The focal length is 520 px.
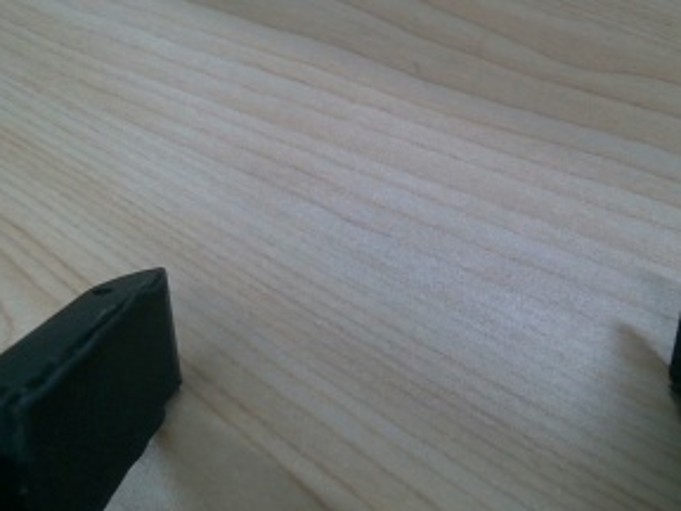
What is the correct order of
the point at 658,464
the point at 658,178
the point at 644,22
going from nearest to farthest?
the point at 658,464 → the point at 658,178 → the point at 644,22

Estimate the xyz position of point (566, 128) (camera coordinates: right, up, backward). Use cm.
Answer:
(5.4, 3.0, -11.9)

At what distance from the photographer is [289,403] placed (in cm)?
9.6

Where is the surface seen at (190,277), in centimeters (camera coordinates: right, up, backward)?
(-3.1, -0.5, -10.9)

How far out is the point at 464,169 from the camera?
0.116m

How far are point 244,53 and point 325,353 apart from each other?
8.4 cm

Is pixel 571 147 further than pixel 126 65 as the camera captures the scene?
No

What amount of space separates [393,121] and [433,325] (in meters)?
0.052

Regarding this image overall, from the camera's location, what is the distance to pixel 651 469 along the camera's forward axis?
86 mm

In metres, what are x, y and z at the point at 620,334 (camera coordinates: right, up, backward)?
(0.055, -0.016, -0.097)

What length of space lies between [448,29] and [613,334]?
8.9 centimetres

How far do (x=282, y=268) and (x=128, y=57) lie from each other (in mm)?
76

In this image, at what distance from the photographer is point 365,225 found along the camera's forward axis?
11.1 centimetres

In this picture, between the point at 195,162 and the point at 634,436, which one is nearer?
the point at 634,436

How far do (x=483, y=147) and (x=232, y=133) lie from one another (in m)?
0.060

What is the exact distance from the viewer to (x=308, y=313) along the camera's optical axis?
10.3 centimetres

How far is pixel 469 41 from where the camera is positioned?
0.437 feet

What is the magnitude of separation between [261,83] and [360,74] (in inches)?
0.99

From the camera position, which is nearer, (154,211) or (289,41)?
(154,211)

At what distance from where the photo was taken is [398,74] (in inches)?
5.11

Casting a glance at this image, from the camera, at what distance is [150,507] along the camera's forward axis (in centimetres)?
9.0

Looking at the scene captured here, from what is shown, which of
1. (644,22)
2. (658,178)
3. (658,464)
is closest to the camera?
(658,464)

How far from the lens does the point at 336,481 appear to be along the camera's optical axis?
90 mm
